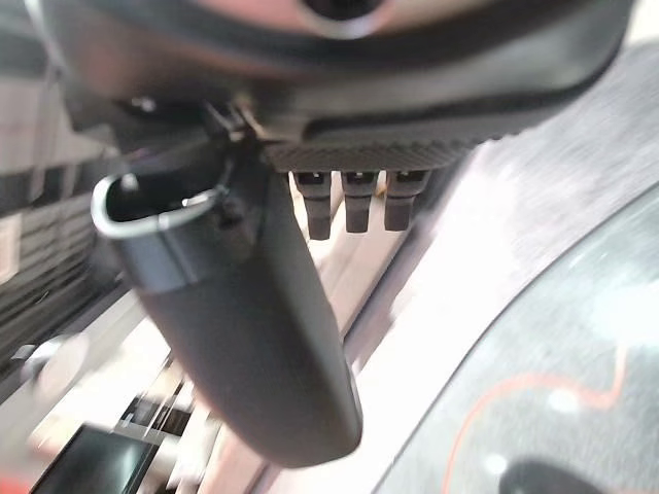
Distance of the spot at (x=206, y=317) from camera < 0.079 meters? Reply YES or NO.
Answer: YES
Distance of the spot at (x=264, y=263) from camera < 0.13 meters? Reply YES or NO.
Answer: YES
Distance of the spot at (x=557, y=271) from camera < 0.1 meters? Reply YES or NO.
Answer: NO
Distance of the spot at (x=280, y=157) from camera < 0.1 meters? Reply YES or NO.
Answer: YES
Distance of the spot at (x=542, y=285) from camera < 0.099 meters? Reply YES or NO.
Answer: NO
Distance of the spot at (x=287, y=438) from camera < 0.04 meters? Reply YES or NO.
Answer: NO
